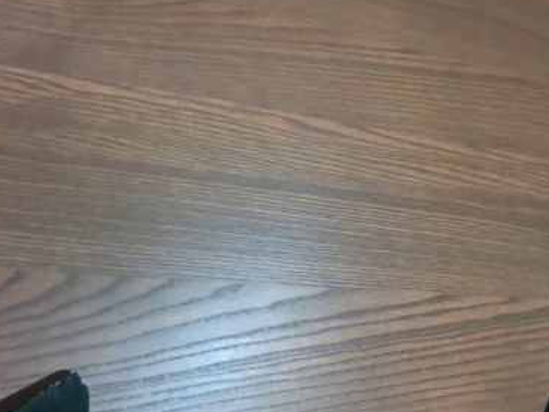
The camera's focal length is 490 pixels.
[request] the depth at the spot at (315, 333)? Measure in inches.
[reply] 14 in
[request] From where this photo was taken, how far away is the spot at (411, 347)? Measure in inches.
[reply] 15 in
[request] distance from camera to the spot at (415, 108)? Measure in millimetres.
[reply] 494 mm
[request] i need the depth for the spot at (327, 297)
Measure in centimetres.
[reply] 37 cm
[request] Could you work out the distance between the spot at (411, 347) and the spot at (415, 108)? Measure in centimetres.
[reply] 25 cm
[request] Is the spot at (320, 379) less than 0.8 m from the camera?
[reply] yes
